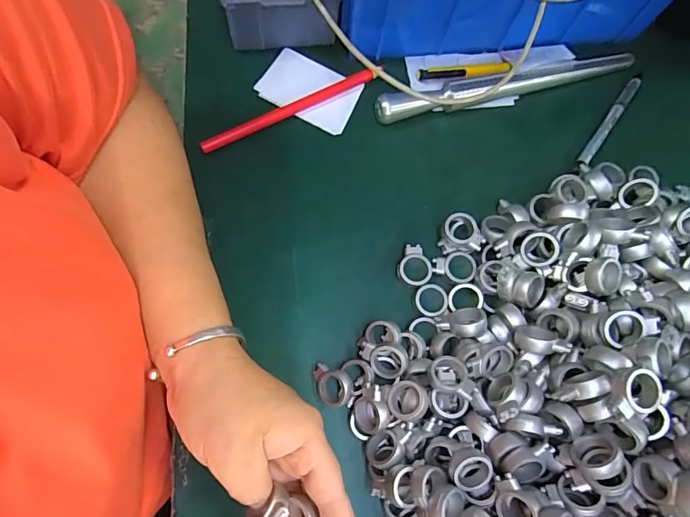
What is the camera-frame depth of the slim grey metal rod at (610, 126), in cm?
36.2
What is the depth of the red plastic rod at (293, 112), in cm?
35.5
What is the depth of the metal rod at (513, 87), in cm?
35.9
